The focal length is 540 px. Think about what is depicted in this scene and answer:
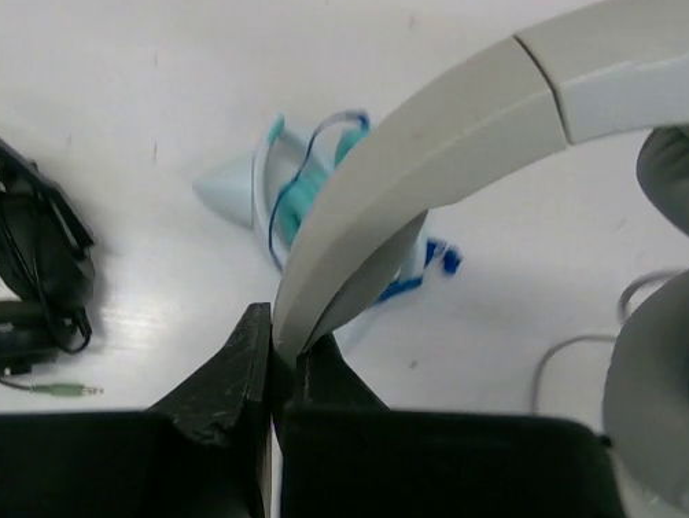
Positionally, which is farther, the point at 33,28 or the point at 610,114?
the point at 33,28

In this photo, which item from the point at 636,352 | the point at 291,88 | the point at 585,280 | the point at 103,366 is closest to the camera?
the point at 636,352

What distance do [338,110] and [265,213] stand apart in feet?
0.45

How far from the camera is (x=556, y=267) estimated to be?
507 millimetres

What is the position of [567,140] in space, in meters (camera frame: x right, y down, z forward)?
(0.032, -0.017, 0.080)

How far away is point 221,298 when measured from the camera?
41.6cm

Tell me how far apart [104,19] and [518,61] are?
0.43 metres

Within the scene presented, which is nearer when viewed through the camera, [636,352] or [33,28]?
[636,352]

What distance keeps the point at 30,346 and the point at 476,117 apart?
32.3 centimetres

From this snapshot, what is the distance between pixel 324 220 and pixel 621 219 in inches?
20.22

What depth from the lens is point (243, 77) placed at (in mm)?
447

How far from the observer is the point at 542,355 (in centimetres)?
48.9

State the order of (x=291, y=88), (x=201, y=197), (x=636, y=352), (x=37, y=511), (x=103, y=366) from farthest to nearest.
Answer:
(x=291, y=88) > (x=201, y=197) > (x=103, y=366) > (x=636, y=352) > (x=37, y=511)

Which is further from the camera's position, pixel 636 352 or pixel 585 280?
pixel 585 280

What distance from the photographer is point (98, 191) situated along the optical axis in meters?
0.40

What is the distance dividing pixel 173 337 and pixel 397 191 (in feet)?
1.15

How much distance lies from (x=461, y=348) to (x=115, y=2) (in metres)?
0.41

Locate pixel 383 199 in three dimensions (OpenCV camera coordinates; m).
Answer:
(0.006, -0.010, 0.090)

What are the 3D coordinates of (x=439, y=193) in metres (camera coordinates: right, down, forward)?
(0.015, -0.011, 0.088)

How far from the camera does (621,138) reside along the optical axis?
55.0cm

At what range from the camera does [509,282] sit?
0.49 meters

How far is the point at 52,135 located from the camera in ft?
1.30

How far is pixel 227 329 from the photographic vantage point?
0.41 meters
